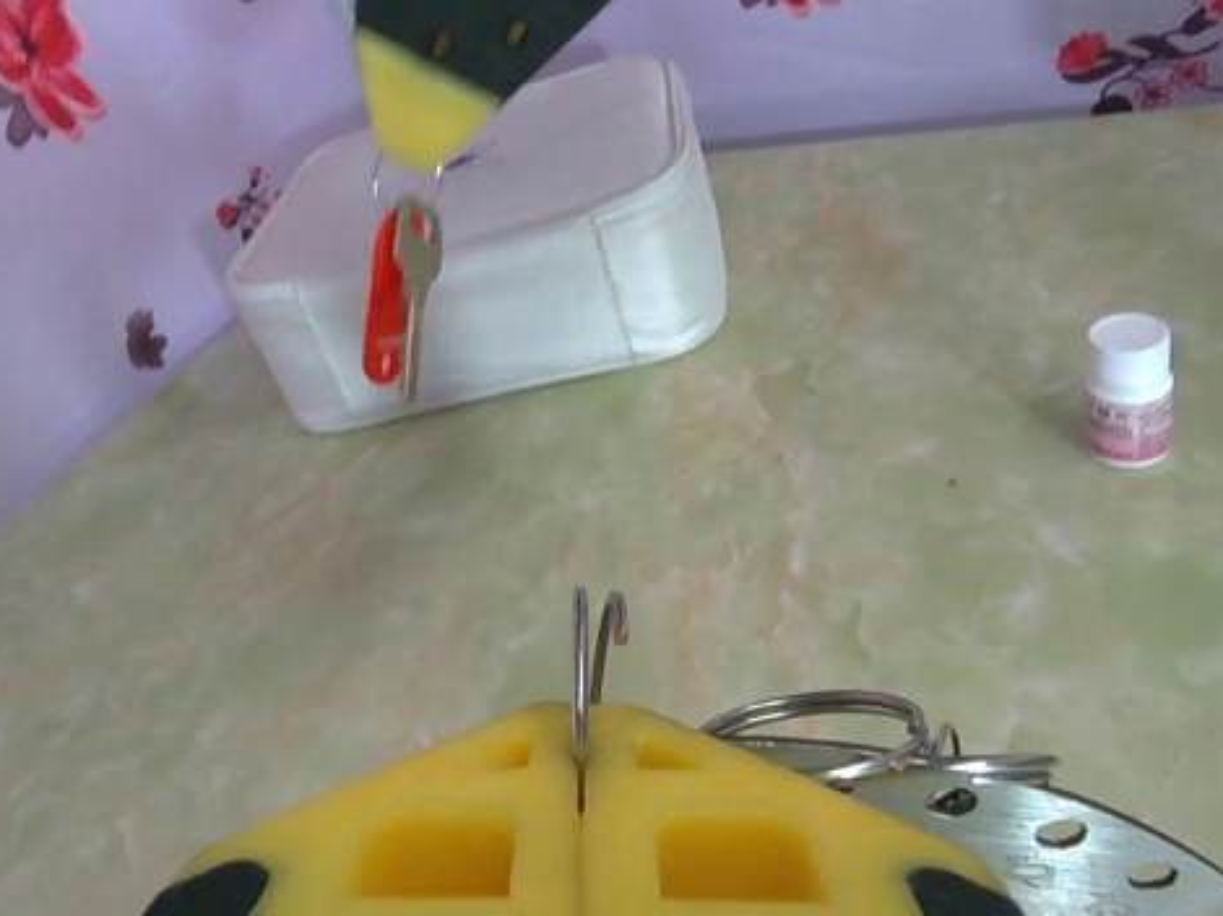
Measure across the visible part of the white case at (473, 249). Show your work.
True size ≈ 24.8 cm
Edges: (237, 309), (709, 191)
Size in the image = √((709 − 237)² + (309 − 191)²) = 487 px
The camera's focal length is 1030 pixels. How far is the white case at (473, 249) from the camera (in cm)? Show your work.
Distance from the camera = focal length × true size ÷ size in the image = 1030 × 24.8 ÷ 487 = 52.5 cm
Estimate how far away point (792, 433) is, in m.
0.444
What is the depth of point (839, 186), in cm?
63.4
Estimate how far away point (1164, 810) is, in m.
0.266
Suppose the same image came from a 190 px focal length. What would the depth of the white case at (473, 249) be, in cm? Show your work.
Distance from the camera = focal length × true size ÷ size in the image = 190 × 24.8 ÷ 487 = 9.7 cm
